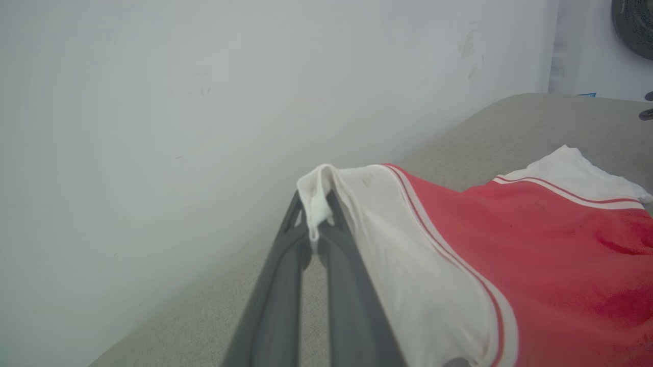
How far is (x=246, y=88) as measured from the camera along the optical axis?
0.50 m

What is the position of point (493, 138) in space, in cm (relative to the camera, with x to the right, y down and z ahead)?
(34.0, -7.8, 50.1)

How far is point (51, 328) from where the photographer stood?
1.608 ft

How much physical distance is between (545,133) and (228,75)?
61.4 centimetres

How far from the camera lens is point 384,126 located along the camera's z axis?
2.185 ft

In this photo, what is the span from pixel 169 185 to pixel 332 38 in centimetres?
45.7

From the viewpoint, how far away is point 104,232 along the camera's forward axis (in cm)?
47.4

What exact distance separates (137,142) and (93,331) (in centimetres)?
45.4

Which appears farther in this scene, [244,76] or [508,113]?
[508,113]

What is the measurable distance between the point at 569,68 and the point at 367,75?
0.96 metres

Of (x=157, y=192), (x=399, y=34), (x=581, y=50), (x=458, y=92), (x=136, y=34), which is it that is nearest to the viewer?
(x=136, y=34)

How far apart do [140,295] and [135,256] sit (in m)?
0.11

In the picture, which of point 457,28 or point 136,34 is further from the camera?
point 457,28

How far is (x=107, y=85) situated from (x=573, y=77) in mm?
1490

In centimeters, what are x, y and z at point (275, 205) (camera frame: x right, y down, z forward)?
(-12.2, 6.8, 60.9)

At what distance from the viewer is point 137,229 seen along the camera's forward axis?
498mm

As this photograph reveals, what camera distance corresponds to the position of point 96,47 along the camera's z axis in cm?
38.1

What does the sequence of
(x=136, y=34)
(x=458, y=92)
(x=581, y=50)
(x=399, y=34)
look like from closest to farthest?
1. (x=136, y=34)
2. (x=399, y=34)
3. (x=458, y=92)
4. (x=581, y=50)

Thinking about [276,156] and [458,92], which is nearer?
[276,156]

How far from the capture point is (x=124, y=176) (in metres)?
0.46

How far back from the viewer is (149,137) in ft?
1.49

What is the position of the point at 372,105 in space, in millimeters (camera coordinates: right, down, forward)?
(117, -181, 628)

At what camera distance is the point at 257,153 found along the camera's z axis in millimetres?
549
